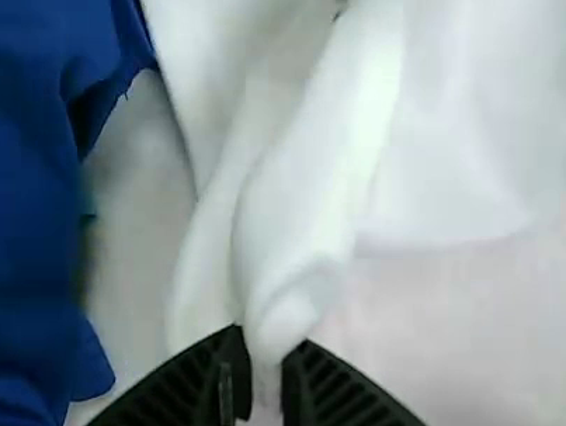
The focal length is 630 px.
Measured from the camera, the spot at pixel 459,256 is 17.2 cm away.
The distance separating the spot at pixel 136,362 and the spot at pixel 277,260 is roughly 9.3 cm.
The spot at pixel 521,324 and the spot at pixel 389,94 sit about 7.2 cm from each other.
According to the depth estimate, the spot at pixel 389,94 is 15.0 cm from the camera.
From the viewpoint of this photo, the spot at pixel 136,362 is 21.2 cm away.
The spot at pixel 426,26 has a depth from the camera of 15.4 cm.
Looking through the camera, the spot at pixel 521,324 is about 16.8 cm away.
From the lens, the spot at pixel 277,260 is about 14.3 cm away.
